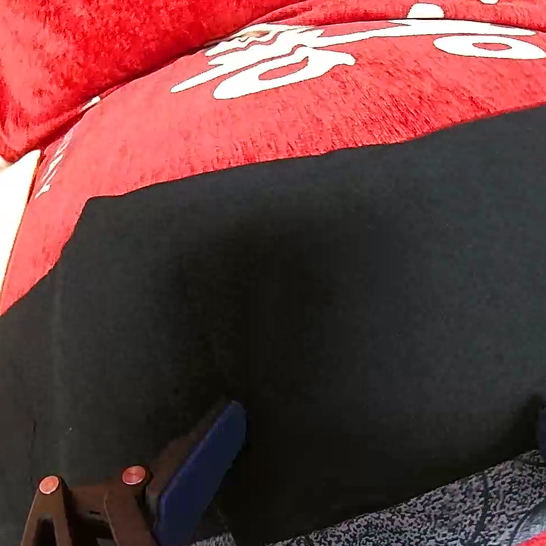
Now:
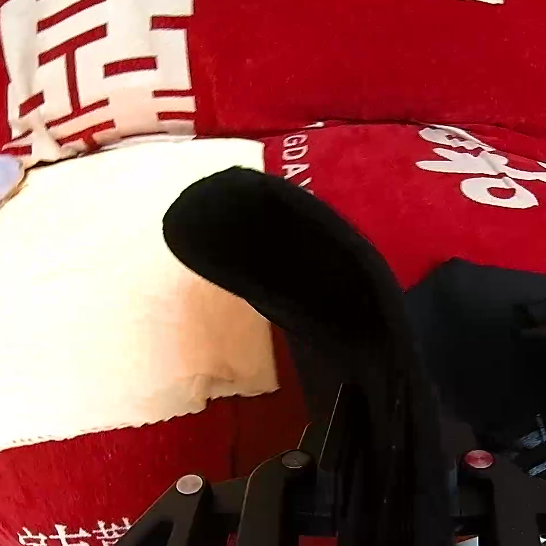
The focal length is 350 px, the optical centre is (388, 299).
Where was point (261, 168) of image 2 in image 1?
[29, 178]
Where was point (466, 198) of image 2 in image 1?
[214, 101]
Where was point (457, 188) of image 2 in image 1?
[209, 94]
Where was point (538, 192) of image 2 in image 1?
[365, 49]
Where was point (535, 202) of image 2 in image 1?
[347, 61]
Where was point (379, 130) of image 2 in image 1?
[153, 73]
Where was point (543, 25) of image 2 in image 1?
out of view
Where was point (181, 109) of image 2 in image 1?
out of view
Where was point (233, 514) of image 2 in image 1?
on the gripper
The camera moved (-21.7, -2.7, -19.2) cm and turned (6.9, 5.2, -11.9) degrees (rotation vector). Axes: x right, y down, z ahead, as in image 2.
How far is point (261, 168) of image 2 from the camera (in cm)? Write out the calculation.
Same point in image 1: (29, 178)
Lens distortion: too large to triangulate
Depth by eye ~ 37.9 cm
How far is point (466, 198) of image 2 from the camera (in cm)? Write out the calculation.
Same point in image 1: (214, 101)
Lens distortion: too large to triangulate
Depth by eye ~ 41.0 cm
